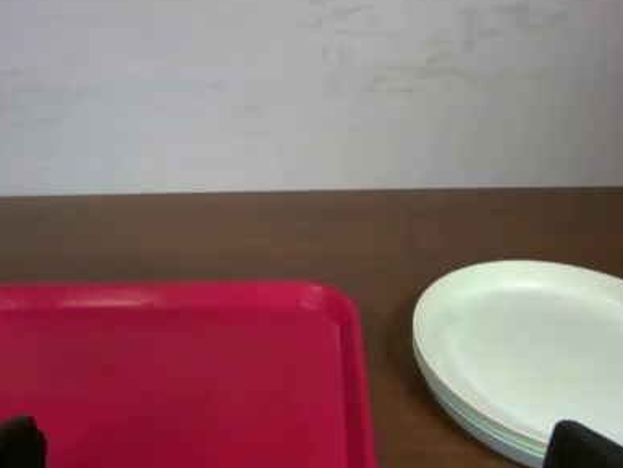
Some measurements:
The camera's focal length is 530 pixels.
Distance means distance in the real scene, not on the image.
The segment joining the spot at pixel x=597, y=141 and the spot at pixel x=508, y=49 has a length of 5.8 in.
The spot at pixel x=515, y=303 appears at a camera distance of 15.3 in.
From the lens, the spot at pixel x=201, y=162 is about 23.9 in away.
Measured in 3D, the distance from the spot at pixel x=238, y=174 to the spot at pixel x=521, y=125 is 12.5 in.
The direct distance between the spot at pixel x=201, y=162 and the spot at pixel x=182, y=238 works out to 4.8 in.
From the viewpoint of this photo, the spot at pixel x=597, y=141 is 23.1 in away.
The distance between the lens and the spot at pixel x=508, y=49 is 21.5 in.
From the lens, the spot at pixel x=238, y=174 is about 24.2 in away.
